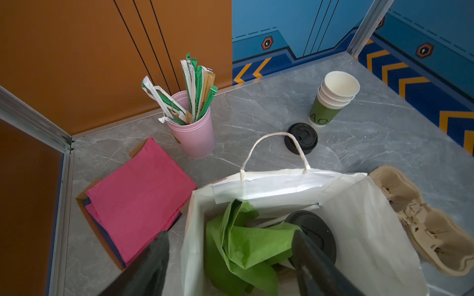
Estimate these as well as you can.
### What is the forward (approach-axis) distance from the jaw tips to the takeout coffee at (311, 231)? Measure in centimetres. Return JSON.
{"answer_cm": 11.1}

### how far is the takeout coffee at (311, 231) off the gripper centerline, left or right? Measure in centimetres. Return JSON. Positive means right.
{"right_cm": 12.7}

